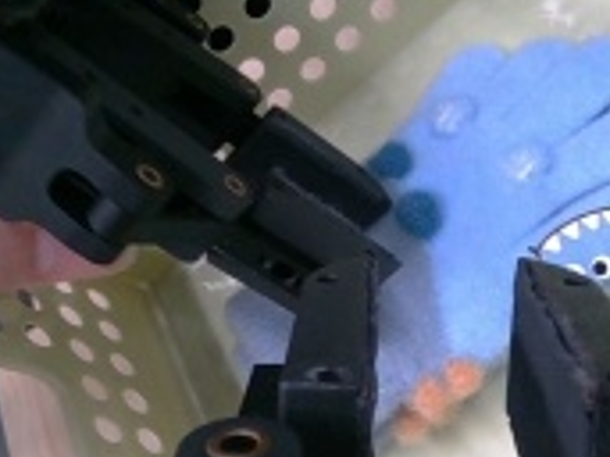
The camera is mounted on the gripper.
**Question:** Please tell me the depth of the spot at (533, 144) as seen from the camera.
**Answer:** 20.5 cm

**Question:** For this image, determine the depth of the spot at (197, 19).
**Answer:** 20.6 cm

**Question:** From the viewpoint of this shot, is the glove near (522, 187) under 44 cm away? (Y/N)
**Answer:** Y

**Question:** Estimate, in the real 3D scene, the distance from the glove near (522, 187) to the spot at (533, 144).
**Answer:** 1.4 cm

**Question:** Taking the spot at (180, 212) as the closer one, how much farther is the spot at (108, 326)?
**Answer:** 10.6 cm

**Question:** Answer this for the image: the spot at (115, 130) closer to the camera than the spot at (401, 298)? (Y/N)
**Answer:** Y

